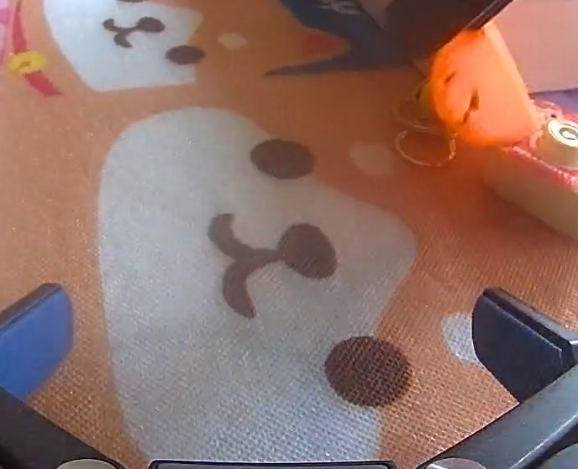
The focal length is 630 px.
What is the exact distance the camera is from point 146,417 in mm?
147

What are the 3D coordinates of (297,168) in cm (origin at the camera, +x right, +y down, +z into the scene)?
(0.3, -2.3, 21.9)

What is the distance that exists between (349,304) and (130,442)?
0.073m

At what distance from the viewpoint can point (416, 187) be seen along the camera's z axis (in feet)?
0.717

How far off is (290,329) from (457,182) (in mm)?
90

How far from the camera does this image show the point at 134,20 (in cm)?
28.3

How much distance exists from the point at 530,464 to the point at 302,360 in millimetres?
100

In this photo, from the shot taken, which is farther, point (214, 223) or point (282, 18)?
point (282, 18)

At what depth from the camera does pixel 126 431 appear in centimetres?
14.3

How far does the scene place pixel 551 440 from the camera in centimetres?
7.1

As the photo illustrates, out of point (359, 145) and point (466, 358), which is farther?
point (359, 145)

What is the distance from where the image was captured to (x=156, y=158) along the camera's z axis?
0.705 feet

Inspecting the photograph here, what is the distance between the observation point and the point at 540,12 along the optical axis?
23.0 centimetres

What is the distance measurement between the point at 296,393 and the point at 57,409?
0.060 m

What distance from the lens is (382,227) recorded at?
7.98 inches

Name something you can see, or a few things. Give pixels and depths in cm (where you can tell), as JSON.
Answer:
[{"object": "colourful play mat", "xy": [183, 174], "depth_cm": 21.0}, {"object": "orange toy", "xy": [475, 89]}]

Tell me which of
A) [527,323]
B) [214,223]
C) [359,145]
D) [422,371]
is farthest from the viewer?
[359,145]

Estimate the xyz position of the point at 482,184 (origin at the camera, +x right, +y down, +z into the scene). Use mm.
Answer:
(71, -17, 222)
